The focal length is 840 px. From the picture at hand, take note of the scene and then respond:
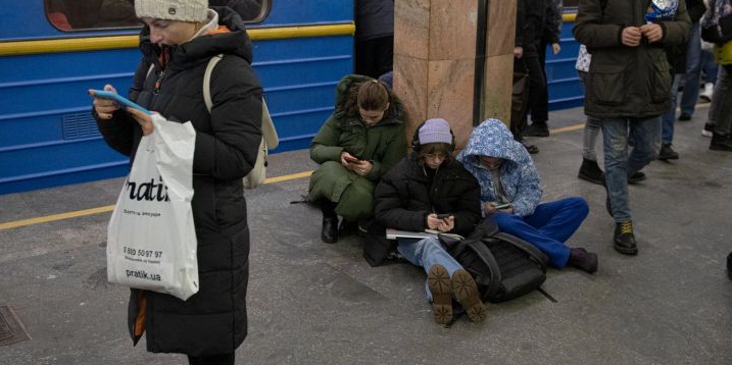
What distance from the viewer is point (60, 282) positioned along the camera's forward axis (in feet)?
15.1

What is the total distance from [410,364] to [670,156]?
447 cm

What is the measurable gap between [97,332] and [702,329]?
2.97m

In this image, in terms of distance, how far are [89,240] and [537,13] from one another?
438 centimetres

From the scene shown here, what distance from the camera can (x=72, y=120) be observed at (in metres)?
6.26

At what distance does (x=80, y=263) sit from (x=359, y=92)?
1.89 metres

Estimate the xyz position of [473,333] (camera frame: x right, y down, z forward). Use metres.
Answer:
(0.52, 0.74, 4.10)

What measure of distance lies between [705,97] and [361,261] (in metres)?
6.92

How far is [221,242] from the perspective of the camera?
272 centimetres

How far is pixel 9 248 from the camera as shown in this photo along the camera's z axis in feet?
16.7

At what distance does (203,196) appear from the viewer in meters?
2.69

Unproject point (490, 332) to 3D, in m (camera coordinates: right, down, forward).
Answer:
(0.61, 0.74, 4.12)

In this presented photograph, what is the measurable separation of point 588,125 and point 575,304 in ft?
8.47

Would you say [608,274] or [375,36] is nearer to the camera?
[608,274]

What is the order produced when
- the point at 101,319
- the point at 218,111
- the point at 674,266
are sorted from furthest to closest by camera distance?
the point at 674,266 > the point at 101,319 > the point at 218,111

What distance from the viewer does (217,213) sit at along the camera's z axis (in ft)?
8.89

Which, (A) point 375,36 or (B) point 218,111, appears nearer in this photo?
(B) point 218,111

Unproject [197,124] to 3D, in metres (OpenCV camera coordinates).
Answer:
(-0.53, -0.18, 2.69)

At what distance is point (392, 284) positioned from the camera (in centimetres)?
467

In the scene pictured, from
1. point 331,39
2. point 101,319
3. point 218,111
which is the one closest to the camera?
point 218,111

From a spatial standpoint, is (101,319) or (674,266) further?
(674,266)

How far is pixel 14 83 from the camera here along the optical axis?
5935 millimetres

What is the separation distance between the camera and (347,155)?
5086 millimetres
